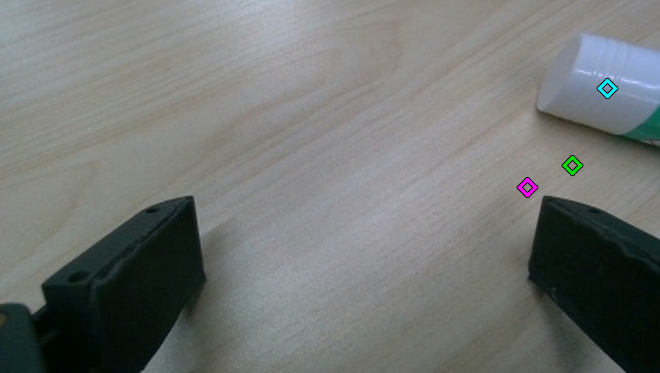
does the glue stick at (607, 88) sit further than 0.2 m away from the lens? No
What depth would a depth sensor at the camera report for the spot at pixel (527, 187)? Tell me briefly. About 0.108 m from the camera.
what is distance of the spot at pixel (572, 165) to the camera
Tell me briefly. Maybe 0.112 m.
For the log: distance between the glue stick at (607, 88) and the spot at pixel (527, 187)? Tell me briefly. 0.037 m or so.
